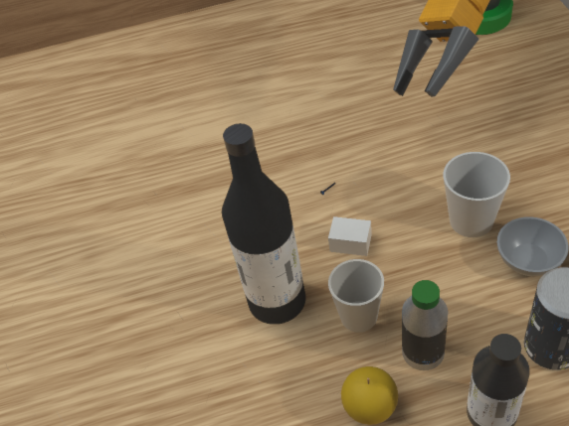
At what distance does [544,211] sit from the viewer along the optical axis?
1011 mm

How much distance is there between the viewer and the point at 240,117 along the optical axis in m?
1.204

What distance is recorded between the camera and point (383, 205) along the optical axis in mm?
1052

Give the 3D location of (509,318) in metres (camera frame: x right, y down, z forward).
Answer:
(0.278, 0.130, 0.913)

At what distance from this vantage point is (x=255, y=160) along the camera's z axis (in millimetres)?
762

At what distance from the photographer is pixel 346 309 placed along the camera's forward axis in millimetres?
876

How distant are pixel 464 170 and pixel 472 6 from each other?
21.3 centimetres

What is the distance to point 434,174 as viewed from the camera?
1.078 metres

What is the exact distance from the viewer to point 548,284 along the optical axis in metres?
0.796

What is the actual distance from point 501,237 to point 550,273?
15.9 centimetres

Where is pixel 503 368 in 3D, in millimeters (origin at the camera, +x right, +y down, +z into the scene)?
(217, 155, 732)

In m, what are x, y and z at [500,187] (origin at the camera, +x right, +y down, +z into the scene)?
(0.283, -0.034, 0.967)

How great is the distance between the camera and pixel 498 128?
1.120m

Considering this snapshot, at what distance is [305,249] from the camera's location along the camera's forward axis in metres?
1.019

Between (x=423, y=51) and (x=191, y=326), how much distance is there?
47.9cm
